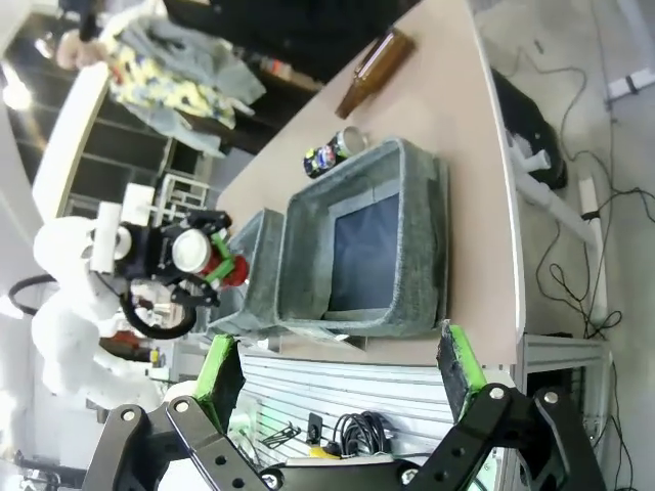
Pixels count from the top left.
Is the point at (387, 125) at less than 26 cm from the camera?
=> No.
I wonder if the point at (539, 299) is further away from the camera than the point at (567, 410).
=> Yes.
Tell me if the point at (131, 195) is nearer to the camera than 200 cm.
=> No.
